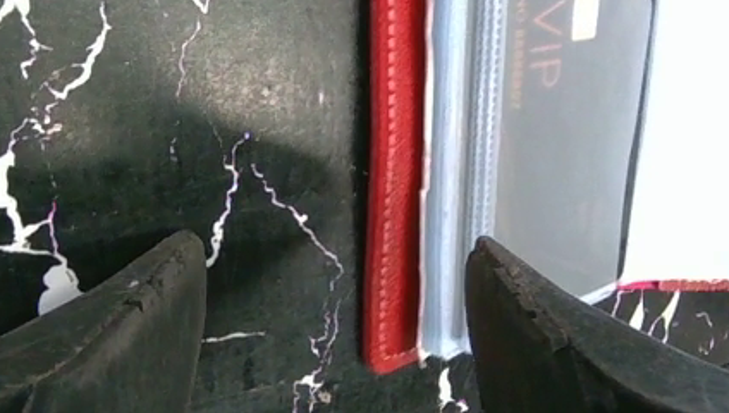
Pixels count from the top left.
Which one is less deep in the scene, the point at (40, 296) or the point at (508, 81)? Use a full sentence. Answer: For the point at (40, 296) versus the point at (508, 81), closer to the camera is the point at (40, 296).
What's the distance to the point at (67, 248) from the camera position? Use a full sentence. Answer: The point at (67, 248) sits 136 millimeters from the camera.
distance camera the point at (176, 121)
Use a full sentence. Answer: The point at (176, 121) is at a depth of 140 millimeters.
How far are the point at (420, 183) and the point at (67, 248) from each other? Use a full sentence. Answer: The segment joining the point at (420, 183) and the point at (67, 248) has a length of 77 millimeters.
Of the point at (121, 400) and the point at (420, 183), which sits deeper in the scene? Use a full sentence. Answer: Of the point at (121, 400) and the point at (420, 183), the one sitting further away is the point at (420, 183).
Let me know the depth of the point at (387, 83). Use a full sentence. Answer: The point at (387, 83) sits 158 millimeters from the camera.
